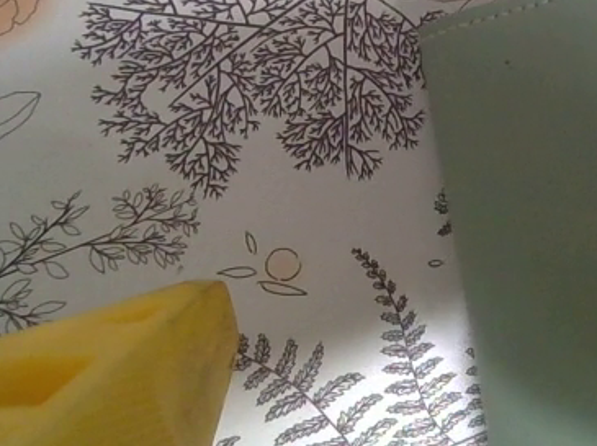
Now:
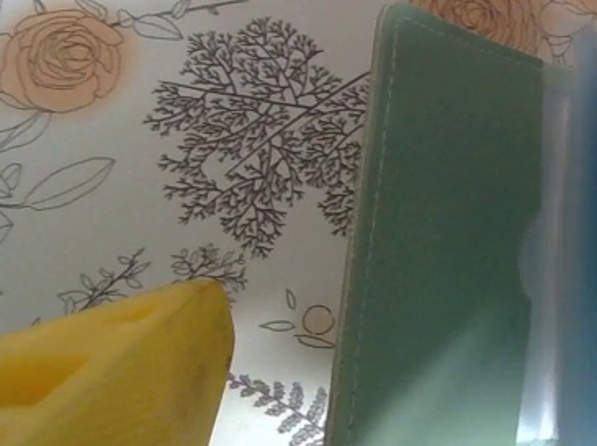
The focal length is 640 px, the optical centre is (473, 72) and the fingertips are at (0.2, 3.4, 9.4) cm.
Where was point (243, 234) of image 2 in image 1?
[192, 171]
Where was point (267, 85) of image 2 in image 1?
[212, 3]
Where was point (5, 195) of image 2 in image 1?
out of view
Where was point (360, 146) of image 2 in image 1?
[322, 68]
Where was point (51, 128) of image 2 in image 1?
out of view
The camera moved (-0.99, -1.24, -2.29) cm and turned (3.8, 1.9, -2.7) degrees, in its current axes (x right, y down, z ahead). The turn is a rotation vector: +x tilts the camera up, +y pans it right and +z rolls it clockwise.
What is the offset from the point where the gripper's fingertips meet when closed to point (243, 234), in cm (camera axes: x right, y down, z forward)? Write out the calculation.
Same point in image 1: (192, 171)
Lens distortion: small
Without the rotation = (192, 171) rotated by (-3.8, -1.9, 2.7) degrees = (157, 203)
Shift in x = 157 - 243 = -86 px
Pixels from centre = 157 - 473 = -316 px
Depth = (focal length * move right - pixels from centre * move ahead) / shift = (640 * (-0.99) - (-316) * (-2.29)) / (-86) = (-633.6 - 723.64) / (-86) = -1357.24 / (-86) = 15.8 cm
Right of the camera = (x - centre x) * depth / focal length = (243 - 473) * 15.8 / 640 = -5.7 cm
Down from the camera = (y - centre y) * depth / focal length = (234 - 72) * 15.8 / 640 = 4.0 cm
Offset = (right, down, depth) - fingertips = (-5.7, 4.0, 15.8) - (0.2, 3.4, 9.4) = (-5.9, 0.6, 6.4) cm
If I closed now, would that point be between the fingertips? no
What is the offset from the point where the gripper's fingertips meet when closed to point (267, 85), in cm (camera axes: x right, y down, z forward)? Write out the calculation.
Same point in image 1: (212, 3)
Lens distortion: small
Without the rotation = (212, 3) rotated by (-3.8, -1.9, 2.7) degrees = (191, 32)
Shift in x = 191 - 267 = -76 px
Pixels from centre = 191 - 473 = -282 px
Depth = (focal length * move right - pixels from centre * move ahead) / shift = (640 * (-0.99) - (-282) * (-2.29)) / (-76) = (-633.6 - 645.78) / (-76) = -1279.38 / (-76) = 16.8 cm
Right of the camera = (x - centre x) * depth / focal length = (267 - 473) * 16.8 / 640 = -5.4 cm
Down from the camera = (y - centre y) * depth / focal length = (85 - 72) * 16.8 / 640 = 0.3 cm
Offset = (right, down, depth) - fingertips = (-5.4, 0.3, 16.8) - (0.2, 3.4, 9.4) = (-5.6, -3.1, 7.4) cm
If I closed now, would that point be between the fingertips? no
